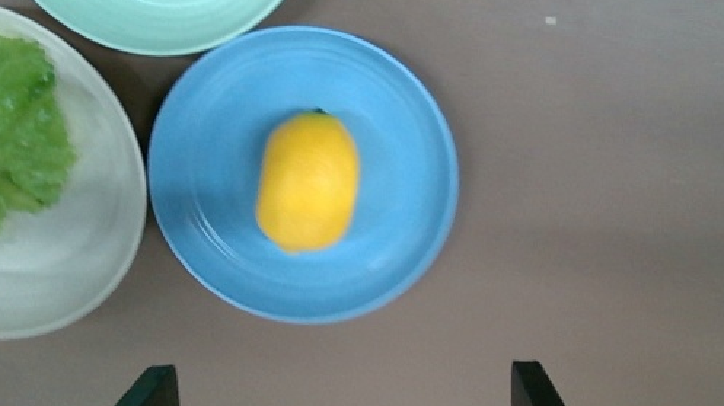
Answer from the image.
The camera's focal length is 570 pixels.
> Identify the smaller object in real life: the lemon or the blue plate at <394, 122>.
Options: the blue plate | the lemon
the lemon
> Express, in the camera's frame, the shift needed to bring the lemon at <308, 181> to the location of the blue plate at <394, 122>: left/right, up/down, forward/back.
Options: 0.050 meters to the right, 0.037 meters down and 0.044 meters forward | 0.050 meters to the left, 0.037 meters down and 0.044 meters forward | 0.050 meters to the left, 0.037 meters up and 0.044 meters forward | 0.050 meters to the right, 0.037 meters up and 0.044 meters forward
0.050 meters to the right, 0.037 meters up and 0.044 meters forward
